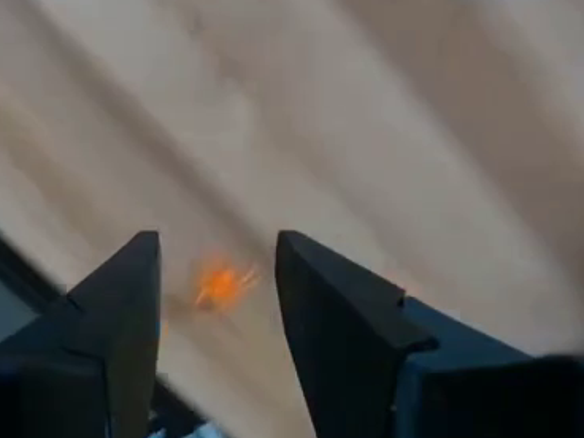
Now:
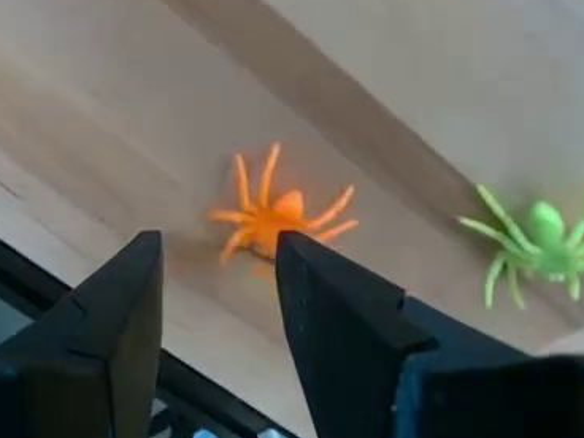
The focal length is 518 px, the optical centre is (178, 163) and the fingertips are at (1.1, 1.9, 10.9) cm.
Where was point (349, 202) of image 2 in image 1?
[253, 273]
